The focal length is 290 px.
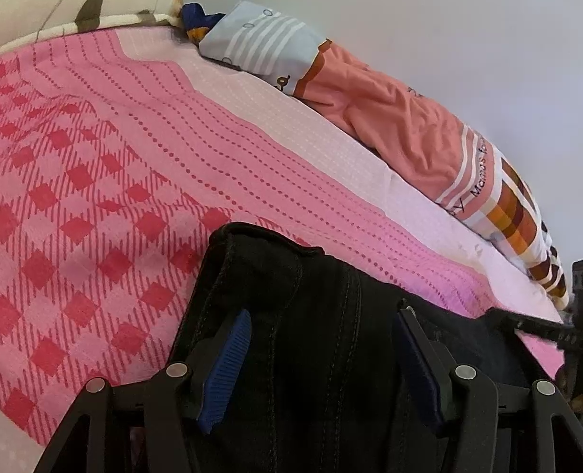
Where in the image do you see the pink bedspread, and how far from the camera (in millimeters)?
(80, 200), 116 millimeters

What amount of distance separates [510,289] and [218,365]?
19.60 inches

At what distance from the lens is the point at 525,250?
46.4 cm

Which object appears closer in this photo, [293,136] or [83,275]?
[83,275]

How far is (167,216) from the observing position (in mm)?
139

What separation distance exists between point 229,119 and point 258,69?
5.52 inches

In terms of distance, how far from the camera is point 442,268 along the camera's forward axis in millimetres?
263

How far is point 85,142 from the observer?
0.135m

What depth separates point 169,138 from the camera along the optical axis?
0.187 m

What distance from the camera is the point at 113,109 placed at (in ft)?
0.546

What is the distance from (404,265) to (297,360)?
0.163m

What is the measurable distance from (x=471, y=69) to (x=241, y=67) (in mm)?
418

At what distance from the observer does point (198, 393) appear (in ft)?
0.218

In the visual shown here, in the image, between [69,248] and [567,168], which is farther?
[567,168]

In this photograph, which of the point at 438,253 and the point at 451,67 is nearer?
the point at 438,253

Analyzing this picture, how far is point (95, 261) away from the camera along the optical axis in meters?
0.107

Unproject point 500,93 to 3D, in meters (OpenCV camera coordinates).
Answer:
(0.405, -0.288, 0.422)

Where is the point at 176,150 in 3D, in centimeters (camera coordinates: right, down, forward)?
(-7.9, -5.8, 18.4)
